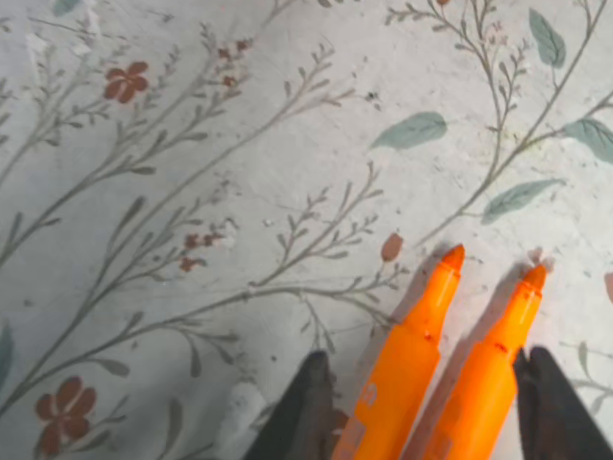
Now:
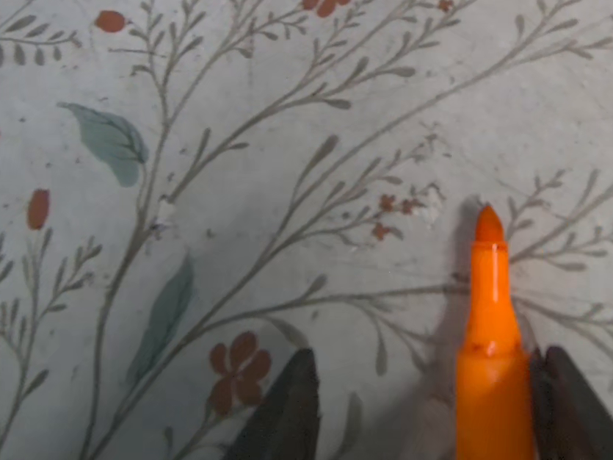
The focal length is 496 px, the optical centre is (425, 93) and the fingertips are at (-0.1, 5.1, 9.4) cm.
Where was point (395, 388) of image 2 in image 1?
[208, 383]
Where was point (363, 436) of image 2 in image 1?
[184, 430]
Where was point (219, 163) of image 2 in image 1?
[33, 240]
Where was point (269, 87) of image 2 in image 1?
[78, 167]
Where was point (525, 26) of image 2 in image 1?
[291, 89]
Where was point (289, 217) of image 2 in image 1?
[105, 271]
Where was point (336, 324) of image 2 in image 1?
[154, 347]
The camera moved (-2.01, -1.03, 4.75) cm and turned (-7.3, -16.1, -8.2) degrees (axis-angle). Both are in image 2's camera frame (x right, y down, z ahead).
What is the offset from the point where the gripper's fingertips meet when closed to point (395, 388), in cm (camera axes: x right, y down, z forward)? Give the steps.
Same point in image 1: (208, 383)
Lens distortion: small
With the camera's turn undone = (208, 383) rotated by (7.3, 16.1, 8.2) degrees = (338, 265)
Disparity in y = 265 - 388 = -123 px
Pixels from centre = 265 - 93 = 172 px
Depth = (focal length * move down - pixels from centre * move ahead) / disparity = (496 * (-1.03) - 172 * 4.75) / (-123) = (-510.88 - 817) / (-123) = -1327.88 / (-123) = 10.8 cm
Right of the camera ≈ -0.7 cm
Down from the camera ≈ 6.0 cm
Offset = (right, down, depth) - fingertips = (-0.7, 6.0, 10.8) - (-0.1, 5.1, 9.4) = (-0.6, 0.9, 1.4) cm
Between the fingers? maybe
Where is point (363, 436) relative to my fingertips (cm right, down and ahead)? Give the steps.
Same point in image 1: (184, 430)
Lens distortion: small
With the camera's turn undone = (184, 430) rotated by (7.3, 16.1, 8.2) degrees = (316, 297)
Disparity in y = 297 - 436 = -139 px
Pixels from centre = 297 - 93 = 204 px
Depth = (focal length * move down - pixels from centre * move ahead) / disparity = (496 * (-1.03) - 204 * 4.75) / (-139) = (-510.88 - 969) / (-139) = -1479.88 / (-139) = 10.6 cm
Right of the camera ≈ -1.3 cm
Down from the camera ≈ 6.8 cm
Offset = (right, down, depth) - fingertips = (-1.3, 6.8, 10.6) - (-0.1, 5.1, 9.4) = (-1.2, 1.7, 1.2) cm
Between the fingers? no
